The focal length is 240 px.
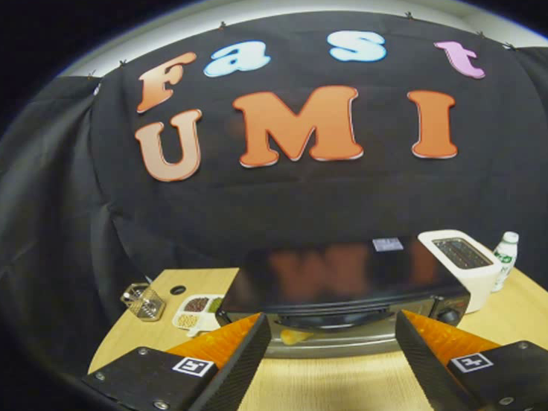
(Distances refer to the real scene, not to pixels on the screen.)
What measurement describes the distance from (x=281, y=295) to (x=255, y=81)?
0.768 m

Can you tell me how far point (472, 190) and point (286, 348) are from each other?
0.871 metres

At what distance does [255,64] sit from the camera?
0.722 meters

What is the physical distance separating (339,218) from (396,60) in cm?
69.8

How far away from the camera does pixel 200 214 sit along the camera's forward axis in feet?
3.087

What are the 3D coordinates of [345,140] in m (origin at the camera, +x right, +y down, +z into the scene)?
(0.219, -0.249, 0.746)

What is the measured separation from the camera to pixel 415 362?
3.27 inches

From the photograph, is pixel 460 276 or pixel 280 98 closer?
pixel 460 276

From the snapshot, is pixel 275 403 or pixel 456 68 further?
pixel 456 68

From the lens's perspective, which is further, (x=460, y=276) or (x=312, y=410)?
(x=460, y=276)

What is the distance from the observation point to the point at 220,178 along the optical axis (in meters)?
0.876

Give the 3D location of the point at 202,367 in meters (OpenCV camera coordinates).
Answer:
(-0.034, 0.071, 0.074)

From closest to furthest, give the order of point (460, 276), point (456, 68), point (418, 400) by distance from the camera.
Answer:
point (418, 400), point (460, 276), point (456, 68)

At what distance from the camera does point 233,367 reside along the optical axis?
0.274 feet

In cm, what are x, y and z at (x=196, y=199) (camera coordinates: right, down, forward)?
(-30.7, -3.4, 92.5)

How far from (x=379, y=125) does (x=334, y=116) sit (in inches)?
5.87

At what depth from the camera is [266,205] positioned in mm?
872

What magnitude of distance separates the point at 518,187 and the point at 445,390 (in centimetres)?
110.4

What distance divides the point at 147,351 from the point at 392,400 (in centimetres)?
37.4

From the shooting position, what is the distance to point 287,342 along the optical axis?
0.344m

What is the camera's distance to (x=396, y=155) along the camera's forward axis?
722 mm

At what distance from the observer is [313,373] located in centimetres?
31.7

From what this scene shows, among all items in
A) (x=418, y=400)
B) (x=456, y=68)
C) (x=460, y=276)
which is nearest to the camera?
(x=418, y=400)
